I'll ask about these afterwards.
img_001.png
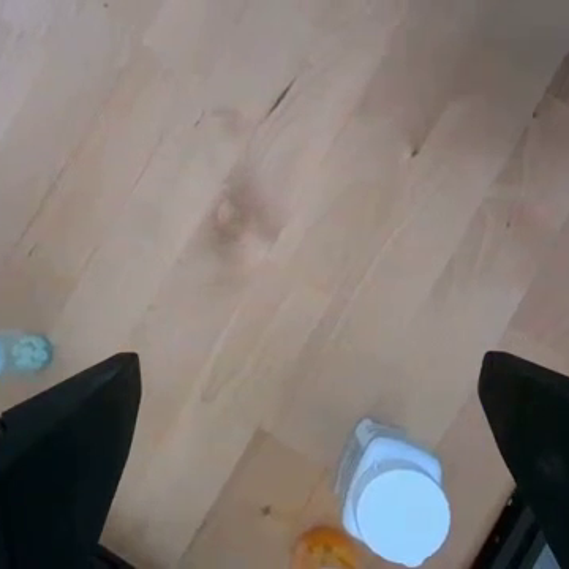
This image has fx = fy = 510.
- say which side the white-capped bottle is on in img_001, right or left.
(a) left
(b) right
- b
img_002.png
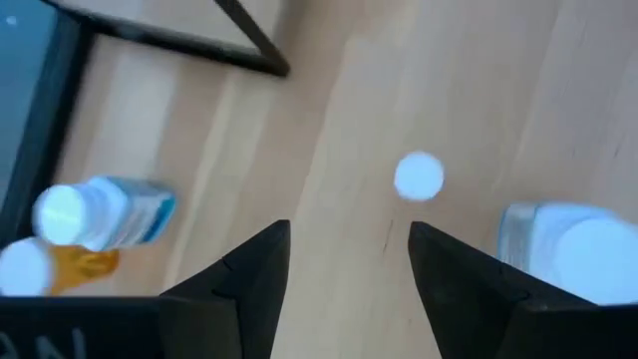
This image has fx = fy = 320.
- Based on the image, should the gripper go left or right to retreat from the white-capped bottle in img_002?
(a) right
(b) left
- b
